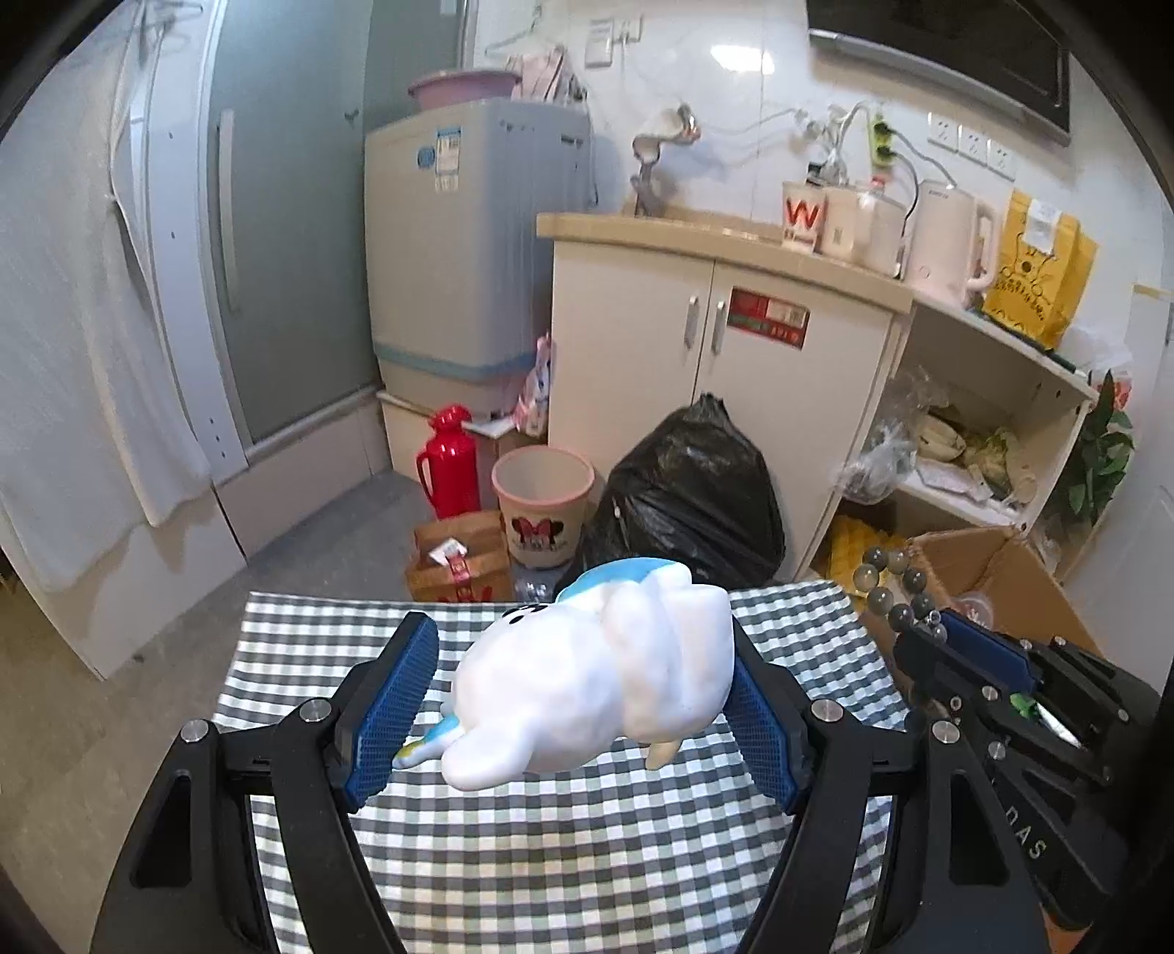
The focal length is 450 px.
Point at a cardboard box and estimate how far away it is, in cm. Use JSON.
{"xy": [478, 577], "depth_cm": 78.9}
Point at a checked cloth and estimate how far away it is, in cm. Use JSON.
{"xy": [601, 856], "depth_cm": 21.6}
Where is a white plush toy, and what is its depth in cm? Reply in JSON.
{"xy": [629, 654], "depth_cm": 8.2}
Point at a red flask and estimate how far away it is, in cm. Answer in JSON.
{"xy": [450, 452], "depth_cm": 99.9}
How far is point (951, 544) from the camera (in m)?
0.319
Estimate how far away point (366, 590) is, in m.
1.029
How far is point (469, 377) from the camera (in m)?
1.023
